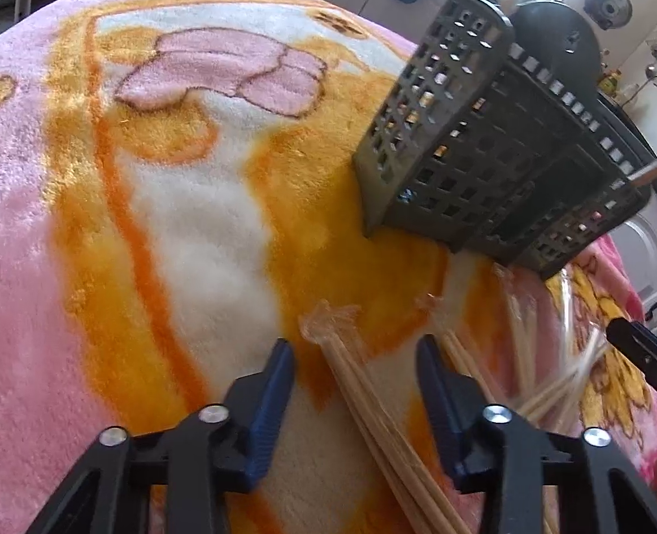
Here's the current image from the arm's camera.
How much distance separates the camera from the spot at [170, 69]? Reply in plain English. The camera is 18.4 centimeters from the spot at [170, 69].
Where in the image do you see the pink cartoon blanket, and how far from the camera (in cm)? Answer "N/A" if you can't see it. [68, 246], 10.5 centimeters
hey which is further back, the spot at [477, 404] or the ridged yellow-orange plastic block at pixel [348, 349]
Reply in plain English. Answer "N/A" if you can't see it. N/A
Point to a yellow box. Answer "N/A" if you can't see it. N/A
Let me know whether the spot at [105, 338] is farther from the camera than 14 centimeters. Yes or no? No
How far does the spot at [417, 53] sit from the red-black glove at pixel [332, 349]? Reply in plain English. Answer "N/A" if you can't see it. N/A
